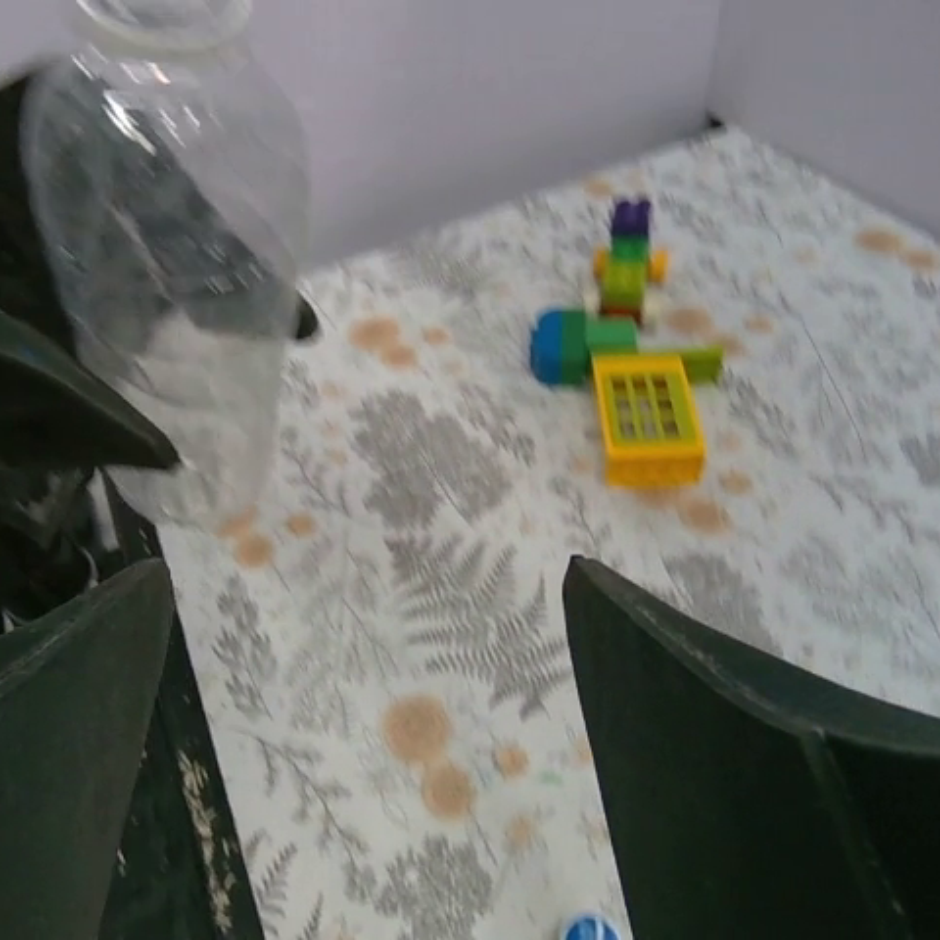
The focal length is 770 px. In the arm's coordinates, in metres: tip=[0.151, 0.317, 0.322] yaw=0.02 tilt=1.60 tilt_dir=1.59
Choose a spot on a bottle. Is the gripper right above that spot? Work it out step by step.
Bottle: at (169, 255)
Spot straight below the gripper: (464, 930)
Error right in the picture ≈ -0.039 m
Error up in the picture ≈ 0.063 m
Picture right, in the arm's axes = (cos(yaw), sin(yaw)) = (cos(0.02), sin(0.02)) = (1.000, 0.020)
Picture up, in the arm's axes = (-sin(yaw), cos(yaw)) = (-0.020, 1.000)
Move = error right × picture right + error up × picture up = -0.039 × (1.000, 0.020) + 0.063 × (-0.020, 1.000) = (-0.040, 0.062) m
Target = tip + move = (0.151, 0.317) + (-0.040, 0.062) = (0.111, 0.379) m
Distance to move = √((-0.040)² + 0.062²) = 0.074 m
Lined up (within 0.02 m)? 0.074 ≥ 0.02, so no
